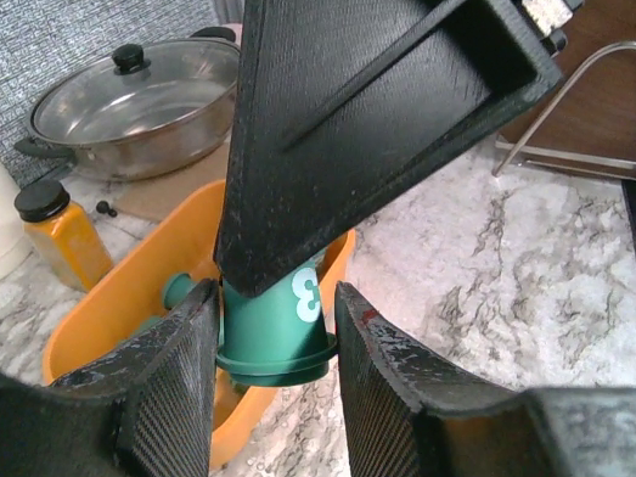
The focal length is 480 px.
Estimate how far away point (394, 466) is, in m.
0.066
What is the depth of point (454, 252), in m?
0.441
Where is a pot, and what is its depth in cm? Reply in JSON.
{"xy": [146, 110], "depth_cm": 65.6}
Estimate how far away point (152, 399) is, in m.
0.073
